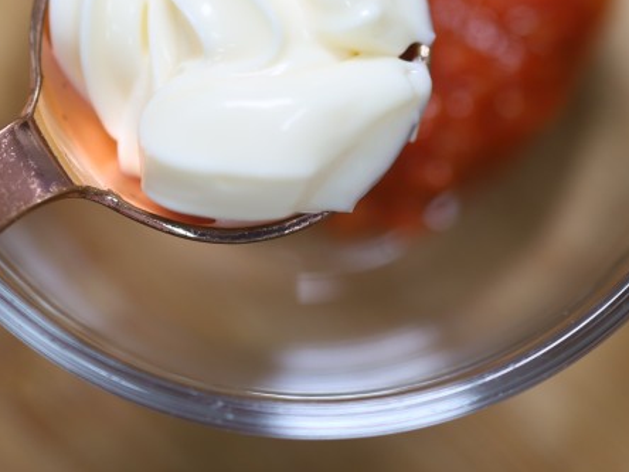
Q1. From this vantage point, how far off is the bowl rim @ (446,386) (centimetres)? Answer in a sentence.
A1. The bowl rim @ (446,386) appears at a camera distance of 22 cm.

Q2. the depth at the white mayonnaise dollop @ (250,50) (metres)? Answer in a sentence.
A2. Looking through the camera, the white mayonnaise dollop @ (250,50) is about 0.21 m away.

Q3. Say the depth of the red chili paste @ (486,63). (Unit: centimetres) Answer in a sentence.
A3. Seen from the camera, the red chili paste @ (486,63) lies at a depth of 25 cm.

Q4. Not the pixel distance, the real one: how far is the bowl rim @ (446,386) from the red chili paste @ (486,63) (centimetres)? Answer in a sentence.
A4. The bowl rim @ (446,386) and the red chili paste @ (486,63) are 5 cm apart.

